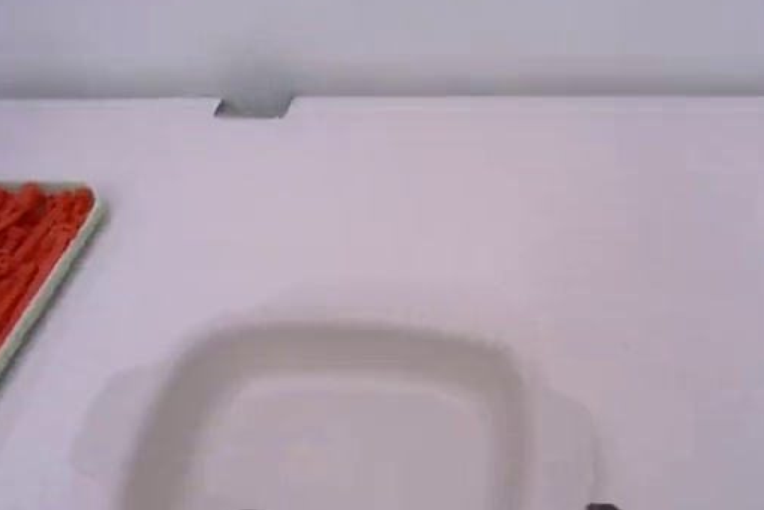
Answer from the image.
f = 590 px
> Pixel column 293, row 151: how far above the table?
0.0 centimetres
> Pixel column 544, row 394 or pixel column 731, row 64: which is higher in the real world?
pixel column 544, row 394
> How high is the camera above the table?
28.2 centimetres
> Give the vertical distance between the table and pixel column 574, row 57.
2.4 centimetres
